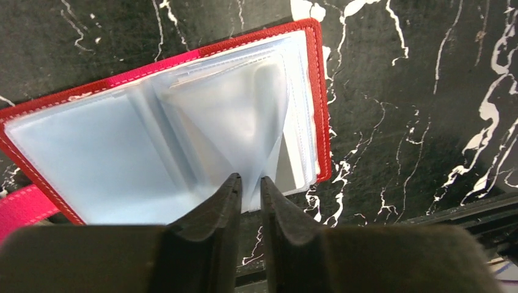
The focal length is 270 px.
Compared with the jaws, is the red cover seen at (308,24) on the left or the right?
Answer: right
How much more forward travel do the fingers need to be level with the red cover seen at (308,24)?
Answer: 5 cm
